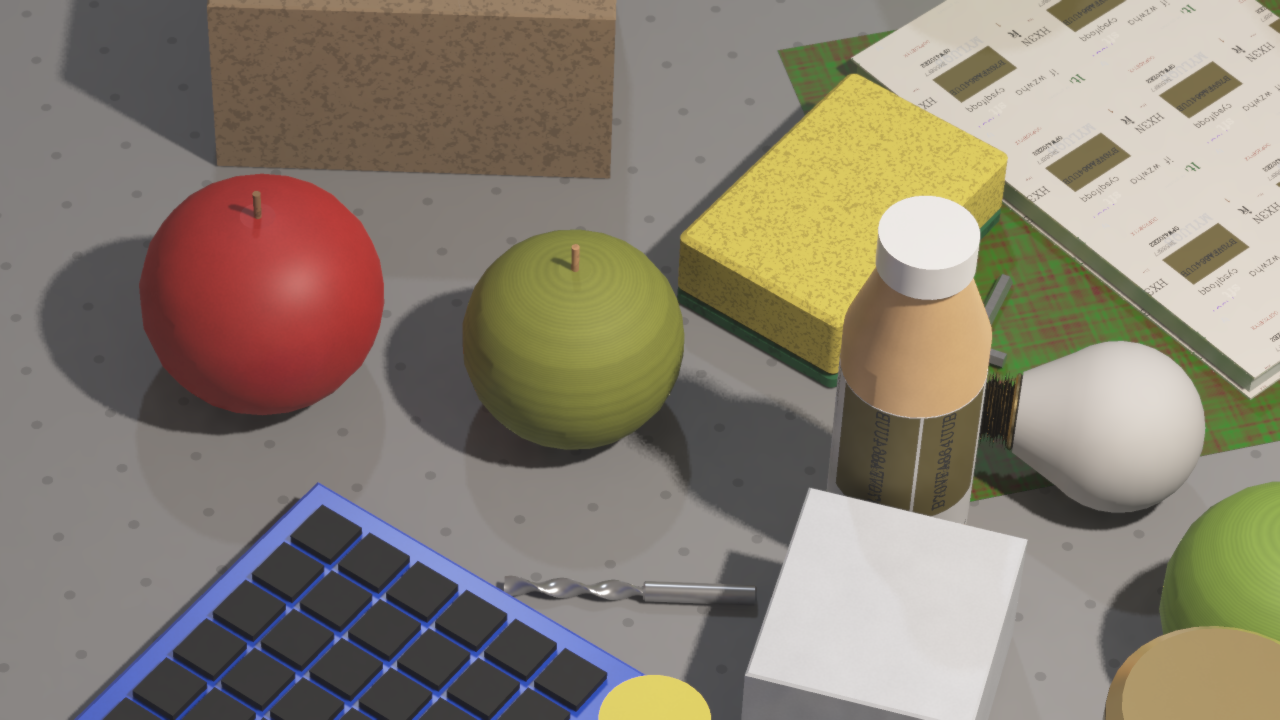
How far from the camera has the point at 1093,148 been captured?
143.2 centimetres

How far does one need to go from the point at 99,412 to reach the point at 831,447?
9.57 inches

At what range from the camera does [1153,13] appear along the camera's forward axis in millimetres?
1478

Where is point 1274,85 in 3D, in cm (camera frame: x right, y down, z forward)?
(22.2, -9.6, 145.6)

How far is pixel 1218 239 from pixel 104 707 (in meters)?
0.414

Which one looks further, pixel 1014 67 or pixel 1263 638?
pixel 1014 67

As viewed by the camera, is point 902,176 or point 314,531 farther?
point 902,176

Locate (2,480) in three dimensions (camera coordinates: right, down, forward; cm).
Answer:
(-20.5, 3.9, 133.3)

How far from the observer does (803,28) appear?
1484mm

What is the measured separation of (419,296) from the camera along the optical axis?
4.567 ft

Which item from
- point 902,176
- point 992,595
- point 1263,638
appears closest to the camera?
point 1263,638

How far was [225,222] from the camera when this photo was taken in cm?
131.4

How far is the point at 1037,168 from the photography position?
1.425 metres

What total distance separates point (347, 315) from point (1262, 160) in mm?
332

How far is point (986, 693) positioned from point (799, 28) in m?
0.328

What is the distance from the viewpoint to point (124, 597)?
1.303 meters

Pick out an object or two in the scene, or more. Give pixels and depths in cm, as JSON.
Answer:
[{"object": "sponge", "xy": [825, 219], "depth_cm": 137.6}, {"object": "bottle", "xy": [914, 366], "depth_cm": 123.7}]

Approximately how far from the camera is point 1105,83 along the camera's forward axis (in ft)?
4.770
